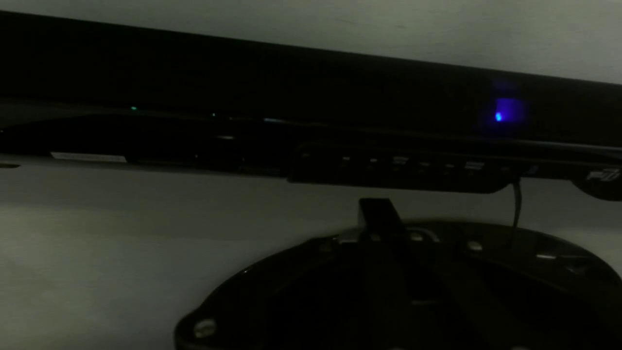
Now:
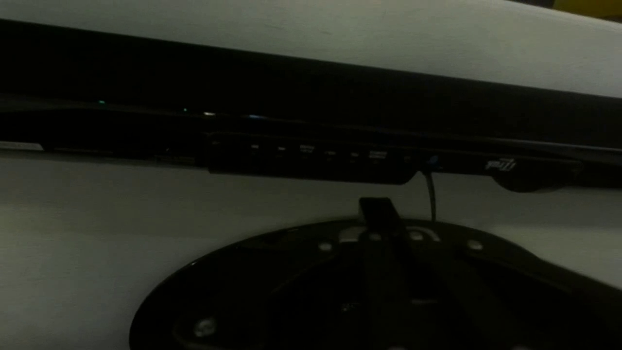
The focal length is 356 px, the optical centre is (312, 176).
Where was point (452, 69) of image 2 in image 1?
[532, 65]
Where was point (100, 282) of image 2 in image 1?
[161, 284]
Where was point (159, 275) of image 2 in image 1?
[219, 277]
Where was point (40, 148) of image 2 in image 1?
[124, 160]
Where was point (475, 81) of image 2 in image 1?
[566, 80]
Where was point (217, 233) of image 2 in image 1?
[277, 236]
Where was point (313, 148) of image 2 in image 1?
[406, 159]
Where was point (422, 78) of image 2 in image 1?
[510, 77]
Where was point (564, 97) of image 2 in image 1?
out of view
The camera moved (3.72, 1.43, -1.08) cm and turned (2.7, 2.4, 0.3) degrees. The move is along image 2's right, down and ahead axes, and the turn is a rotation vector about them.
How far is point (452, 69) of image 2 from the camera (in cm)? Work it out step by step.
In image 1: (532, 65)
Lens distortion: small
Corrected for the turn = (532, 65) rotated by (-2.7, -2.4, -0.3) degrees = (509, 85)
Shift in x = 509 - 452 = 57 px
Pixels from centre = 509 - 312 = 197 px
Depth = (focal length × move right - pixels from centre × move ahead) / shift = (356 × 3.72 - 197 × (-1.08)) / 57 = (1324.32 - (-212.76)) / 57 = 1537.08 / 57 = 27.0 cm
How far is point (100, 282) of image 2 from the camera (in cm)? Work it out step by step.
In image 1: (161, 284)
Lens distortion: small
Corrected for the turn = (161, 284) rotated by (-2.7, -2.4, -0.3) degrees = (141, 306)
Shift in x = 141 - 100 = 41 px
Pixels from centre = 141 - 312 = -171 px
Depth = (focal length × move right - pixels from centre × move ahead) / shift = (356 × 3.72 - (-171) × (-1.08)) / 41 = (1324.32 - 184.68) / 41 = 1139.64 / 41 = 27.8 cm
